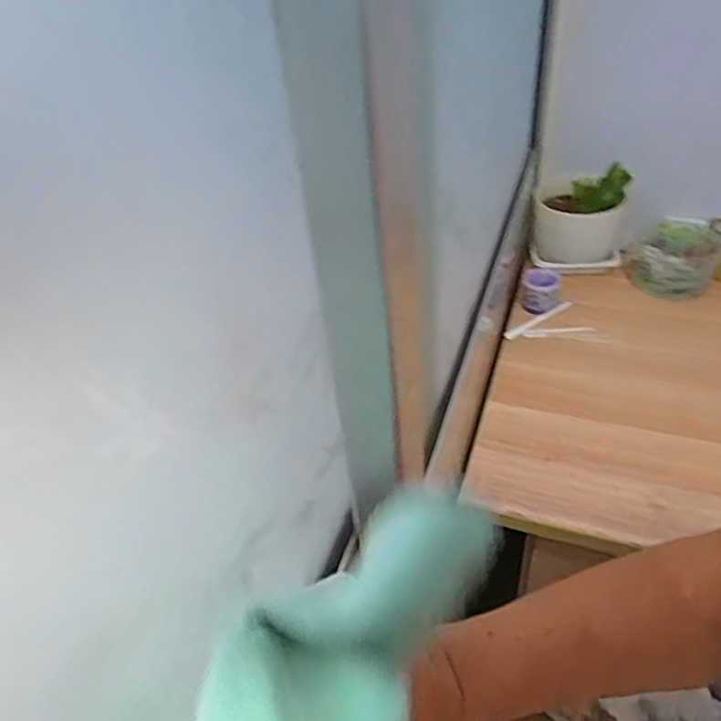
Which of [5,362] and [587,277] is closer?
[5,362]

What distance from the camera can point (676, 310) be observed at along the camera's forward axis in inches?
33.79

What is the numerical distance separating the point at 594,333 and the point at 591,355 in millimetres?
51

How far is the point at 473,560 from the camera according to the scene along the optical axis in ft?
0.82

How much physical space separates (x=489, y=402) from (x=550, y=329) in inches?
6.79

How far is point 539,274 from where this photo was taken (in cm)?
88.6

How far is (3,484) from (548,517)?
0.57 meters

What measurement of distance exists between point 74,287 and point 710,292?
848 mm

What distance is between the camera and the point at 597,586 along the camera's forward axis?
378mm

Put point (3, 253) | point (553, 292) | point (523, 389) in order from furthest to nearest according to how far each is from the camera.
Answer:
1. point (553, 292)
2. point (523, 389)
3. point (3, 253)

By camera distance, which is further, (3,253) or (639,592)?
(3,253)

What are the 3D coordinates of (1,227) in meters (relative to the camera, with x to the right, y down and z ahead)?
(-0.347, -0.128, 0.568)

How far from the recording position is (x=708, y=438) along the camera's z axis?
0.68 meters

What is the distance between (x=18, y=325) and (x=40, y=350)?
3.3 cm

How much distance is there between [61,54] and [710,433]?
30.03 inches

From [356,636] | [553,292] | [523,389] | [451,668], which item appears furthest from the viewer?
[553,292]

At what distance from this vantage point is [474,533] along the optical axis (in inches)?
9.92

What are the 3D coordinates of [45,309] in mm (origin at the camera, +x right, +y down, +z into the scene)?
(-325, -52, 606)

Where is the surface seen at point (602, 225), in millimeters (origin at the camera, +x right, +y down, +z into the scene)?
(372, -207, 904)

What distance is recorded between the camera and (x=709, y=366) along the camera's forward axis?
763 millimetres

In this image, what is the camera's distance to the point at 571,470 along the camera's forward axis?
0.66m

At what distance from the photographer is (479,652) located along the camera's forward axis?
347 millimetres
